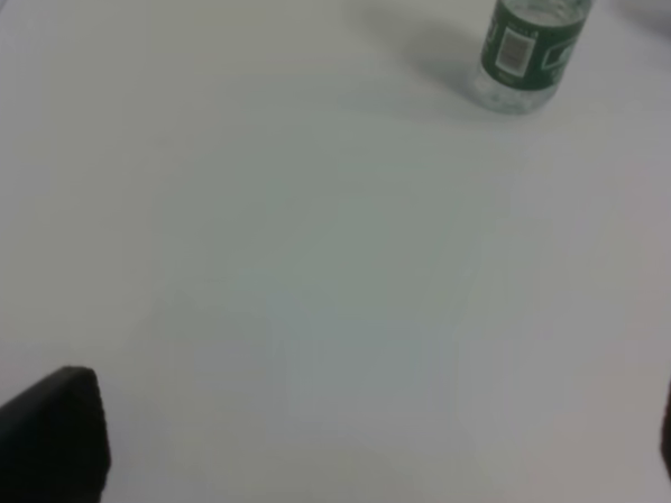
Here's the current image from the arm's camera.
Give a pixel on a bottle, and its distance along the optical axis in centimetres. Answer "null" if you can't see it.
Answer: (534, 43), 42.0 centimeters
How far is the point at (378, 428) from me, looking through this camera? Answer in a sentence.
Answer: The point at (378, 428) appears at a camera distance of 33.8 centimeters.
